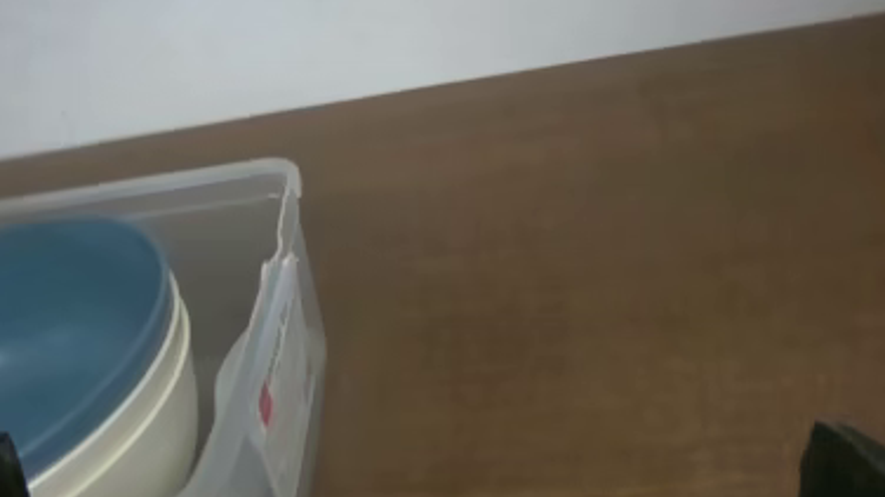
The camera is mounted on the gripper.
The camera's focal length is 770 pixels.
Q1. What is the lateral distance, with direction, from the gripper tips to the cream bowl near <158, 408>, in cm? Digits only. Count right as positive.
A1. -8.2

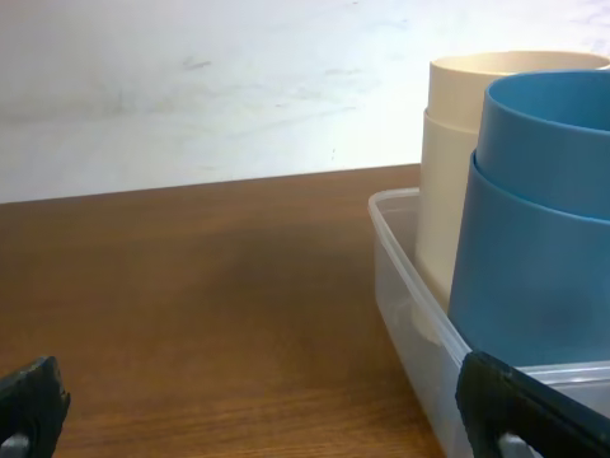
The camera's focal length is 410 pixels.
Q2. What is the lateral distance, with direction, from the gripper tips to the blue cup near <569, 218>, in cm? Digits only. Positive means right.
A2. +10.9

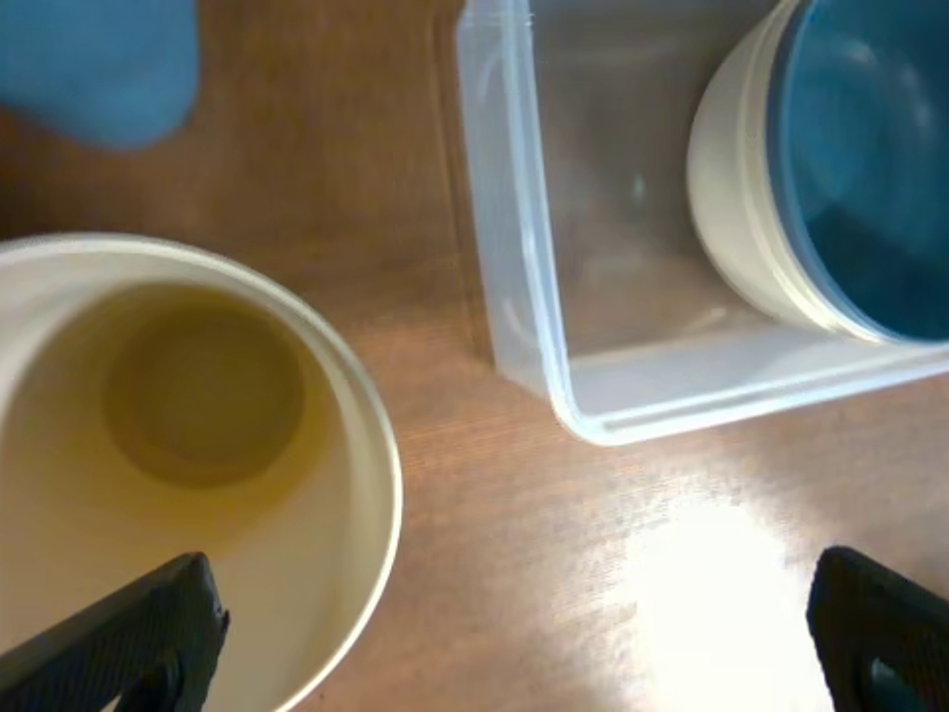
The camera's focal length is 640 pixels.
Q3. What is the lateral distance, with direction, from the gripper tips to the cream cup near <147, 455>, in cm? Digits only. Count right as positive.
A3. -14.5

